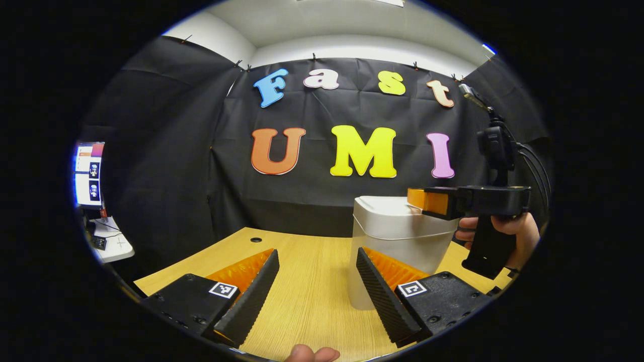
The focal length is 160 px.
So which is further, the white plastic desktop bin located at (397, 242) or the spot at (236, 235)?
The spot at (236, 235).
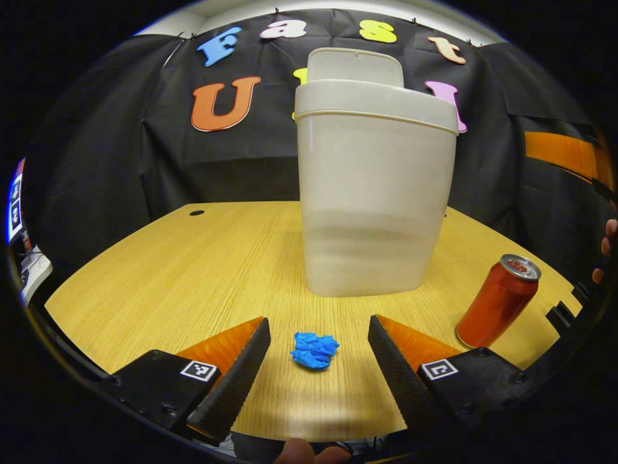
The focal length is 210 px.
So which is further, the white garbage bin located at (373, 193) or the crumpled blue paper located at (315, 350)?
The white garbage bin.
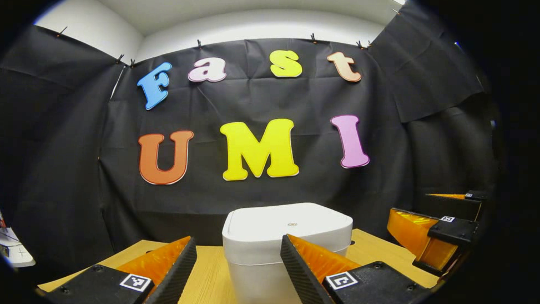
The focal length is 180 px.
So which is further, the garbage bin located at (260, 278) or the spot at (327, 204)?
The spot at (327, 204).
